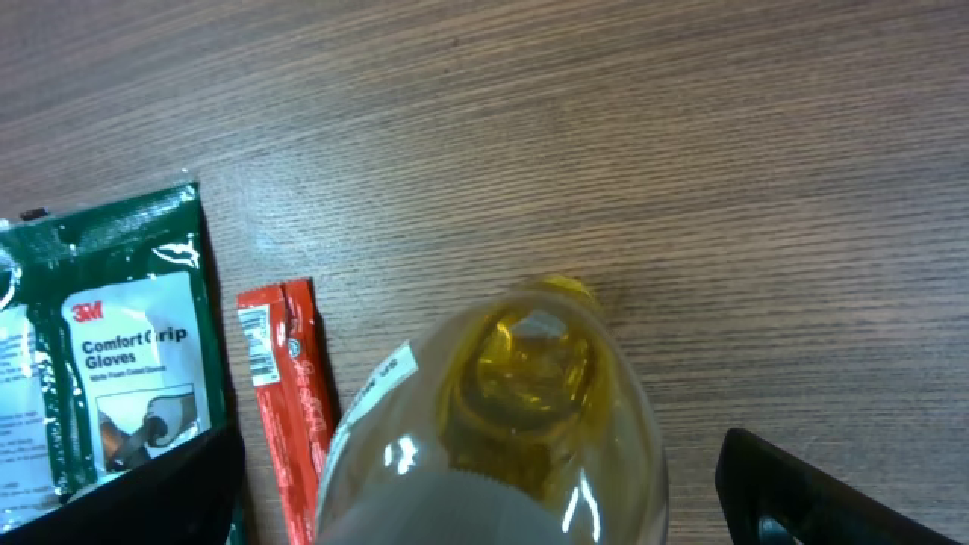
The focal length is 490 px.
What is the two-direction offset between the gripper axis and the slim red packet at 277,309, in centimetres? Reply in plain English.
In the tool frame, pointing the fingers straight at the slim red packet at 277,309 calls for a shift of 8.5 centimetres left and 2.8 centimetres down.

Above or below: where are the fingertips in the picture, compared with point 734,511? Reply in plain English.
In the picture, the fingertips are above point 734,511.

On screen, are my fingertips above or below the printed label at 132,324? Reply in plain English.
In the photo, the fingertips are below the printed label at 132,324.

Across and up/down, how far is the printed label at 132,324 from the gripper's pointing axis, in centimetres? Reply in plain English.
The sideways and vertical offset from the gripper's axis to the printed label at 132,324 is 15.2 centimetres left and 3.8 centimetres down.

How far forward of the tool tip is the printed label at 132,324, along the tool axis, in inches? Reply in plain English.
Along where the gripper points, the separation between its tips and the printed label at 132,324 is 4.4 inches.

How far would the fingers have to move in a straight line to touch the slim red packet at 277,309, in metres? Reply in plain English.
The distance from the fingertips to the slim red packet at 277,309 is 0.139 metres.

